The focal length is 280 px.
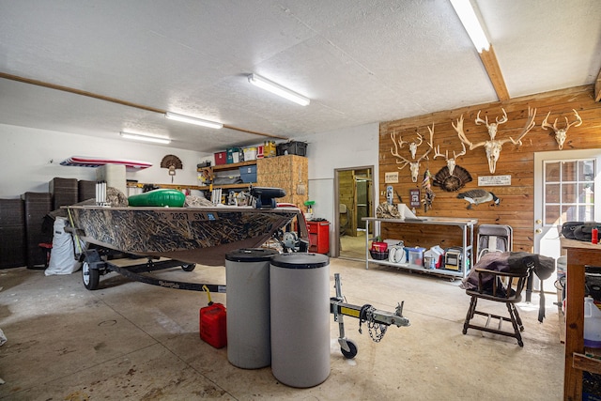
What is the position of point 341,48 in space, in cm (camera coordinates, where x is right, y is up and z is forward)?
(44, 166, 303)

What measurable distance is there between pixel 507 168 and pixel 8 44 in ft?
21.9

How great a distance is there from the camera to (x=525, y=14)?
245 centimetres

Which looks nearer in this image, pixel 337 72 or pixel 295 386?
pixel 295 386

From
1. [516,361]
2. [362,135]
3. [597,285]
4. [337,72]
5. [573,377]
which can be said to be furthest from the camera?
[362,135]

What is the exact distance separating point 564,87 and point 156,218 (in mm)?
5873

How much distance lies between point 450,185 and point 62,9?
223 inches

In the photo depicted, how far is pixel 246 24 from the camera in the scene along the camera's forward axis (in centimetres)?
258

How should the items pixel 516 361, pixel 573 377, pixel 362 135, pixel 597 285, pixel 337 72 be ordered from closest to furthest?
pixel 573 377 < pixel 597 285 < pixel 516 361 < pixel 337 72 < pixel 362 135

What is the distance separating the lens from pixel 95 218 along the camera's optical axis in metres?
4.01

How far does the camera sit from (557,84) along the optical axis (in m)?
3.96

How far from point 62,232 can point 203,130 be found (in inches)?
132

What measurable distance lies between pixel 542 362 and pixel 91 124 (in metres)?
7.97

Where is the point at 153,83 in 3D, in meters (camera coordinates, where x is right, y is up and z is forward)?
(-2.04, 1.63, 3.87)

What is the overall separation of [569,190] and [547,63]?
77.6 inches

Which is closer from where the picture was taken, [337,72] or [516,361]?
[516,361]

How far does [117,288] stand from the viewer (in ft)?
14.1

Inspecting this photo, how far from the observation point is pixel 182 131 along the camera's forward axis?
6637mm

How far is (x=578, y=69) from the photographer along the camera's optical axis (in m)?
3.52

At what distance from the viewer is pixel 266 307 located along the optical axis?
7.15 feet

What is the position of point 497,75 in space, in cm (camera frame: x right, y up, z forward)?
(257, 163, 364)

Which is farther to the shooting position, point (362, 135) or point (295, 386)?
point (362, 135)

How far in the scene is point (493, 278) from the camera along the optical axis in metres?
2.67
